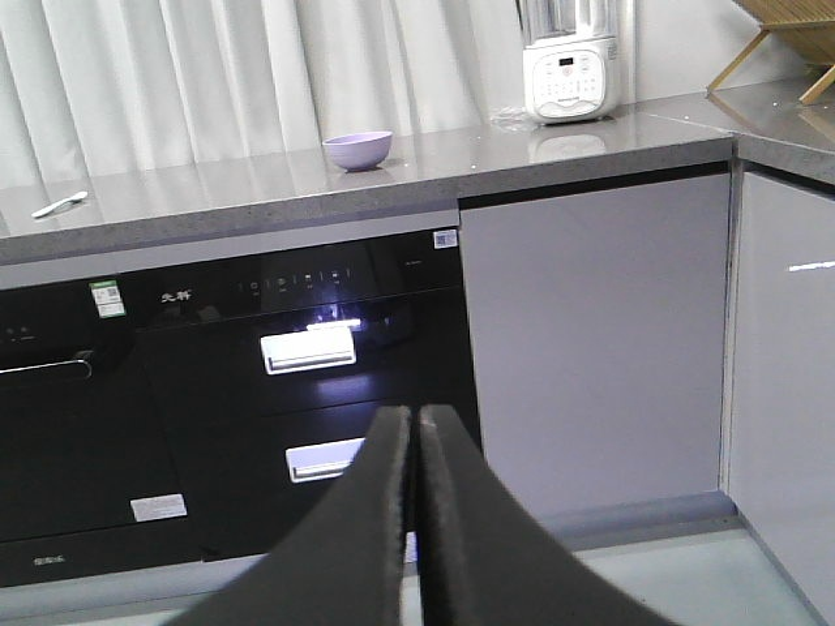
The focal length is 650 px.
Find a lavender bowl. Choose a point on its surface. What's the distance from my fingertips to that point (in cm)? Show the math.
Where the fingertips would meet: at (418, 457), depth ≈ 12.0 cm
Lavender bowl: at (360, 150), depth ≈ 118.6 cm
Ahead = object depth - fingertip depth = 118.6 - 12.0 = 106.6 cm
Right of the fingertips ≈ -10.4 cm
Down from the fingertips ≈ -29.2 cm
Total distance = sqrt(ahead^2 + right^2 + down^2) = sqrt(106.6^2 + (-10.4)^2 + (-29.2)^2) = 111.0 cm
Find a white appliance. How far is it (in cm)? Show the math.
Location: (569, 58)
Edge pixels: (523, 62), (615, 58)
Size in pixels = sqrt((615 - 523)^2 + (62 - 58)^2) = 92 px
True size ≈ 19.1 cm
Distance = focal length * true size / size in pixels = 650 * 19.1 / 92 = 134.9 cm
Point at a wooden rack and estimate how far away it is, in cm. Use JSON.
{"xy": [801, 22], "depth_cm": 135.6}
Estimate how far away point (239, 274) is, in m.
1.126
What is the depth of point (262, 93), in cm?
163.2
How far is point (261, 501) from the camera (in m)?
1.301
